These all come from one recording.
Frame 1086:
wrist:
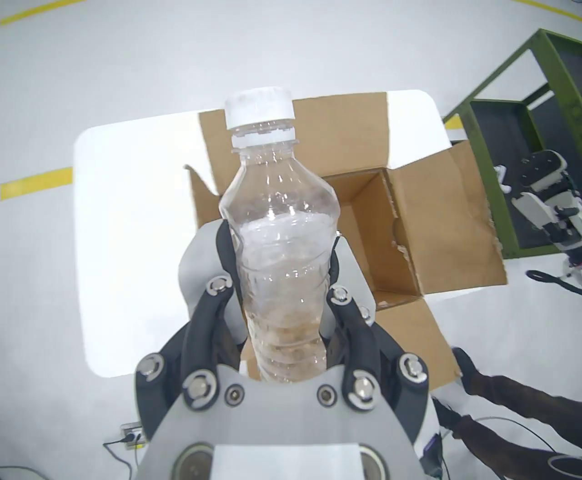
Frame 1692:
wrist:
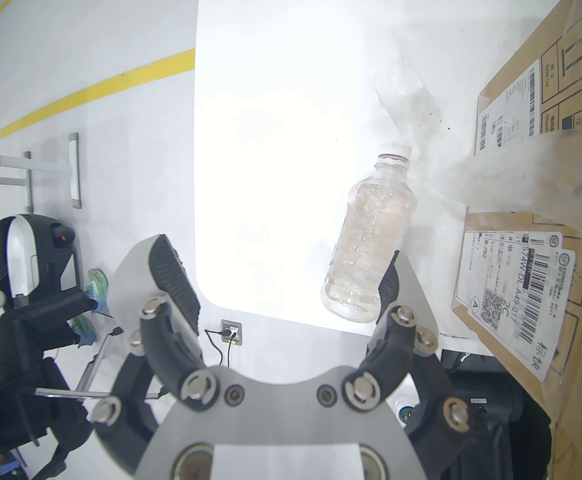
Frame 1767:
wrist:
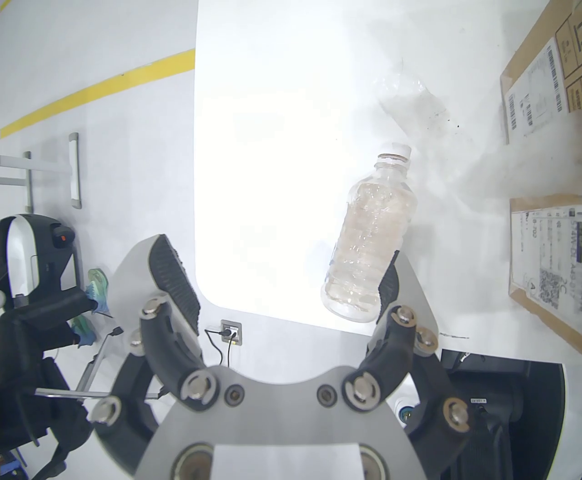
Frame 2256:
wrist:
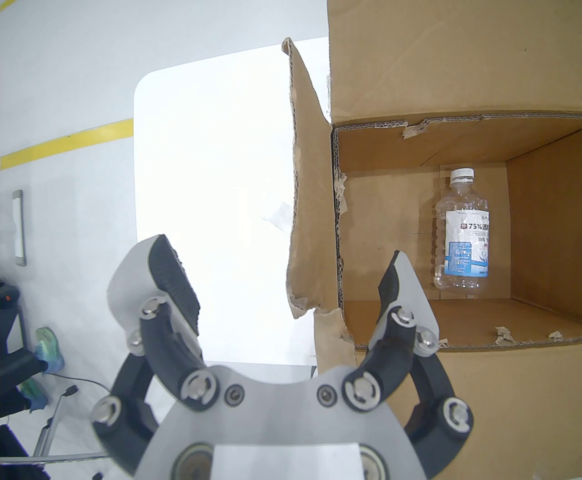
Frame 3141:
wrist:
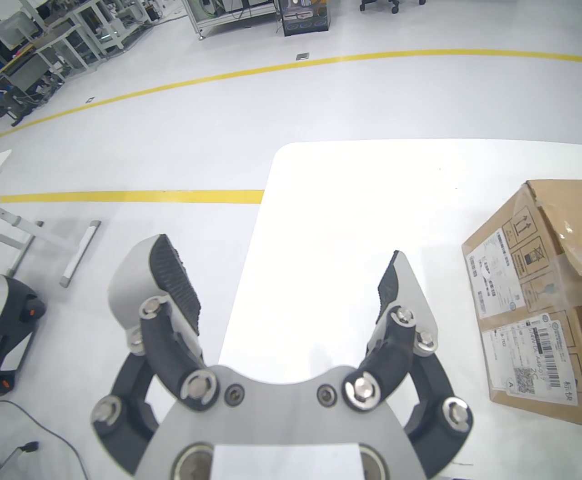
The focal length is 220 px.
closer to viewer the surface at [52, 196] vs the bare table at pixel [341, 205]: The bare table at pixel [341, 205]
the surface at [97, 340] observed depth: 1073mm
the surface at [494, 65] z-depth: 1402mm
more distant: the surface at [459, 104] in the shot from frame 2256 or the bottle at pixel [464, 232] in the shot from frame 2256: The bottle at pixel [464, 232] in the shot from frame 2256
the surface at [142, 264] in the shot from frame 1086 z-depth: 474mm
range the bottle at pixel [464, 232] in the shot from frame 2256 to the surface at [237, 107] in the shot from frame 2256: 427mm
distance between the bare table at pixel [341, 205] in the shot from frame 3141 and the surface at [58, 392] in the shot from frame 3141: 1609mm
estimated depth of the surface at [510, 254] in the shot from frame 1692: 146mm
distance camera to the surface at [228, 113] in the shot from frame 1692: 301mm
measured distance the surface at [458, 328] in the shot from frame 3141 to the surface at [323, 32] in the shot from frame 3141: 2776mm
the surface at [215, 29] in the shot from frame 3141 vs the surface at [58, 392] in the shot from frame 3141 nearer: The surface at [58, 392] in the shot from frame 3141
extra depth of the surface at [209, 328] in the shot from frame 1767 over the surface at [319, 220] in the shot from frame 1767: 817mm
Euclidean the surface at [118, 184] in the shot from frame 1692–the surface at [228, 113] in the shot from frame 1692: 1246mm
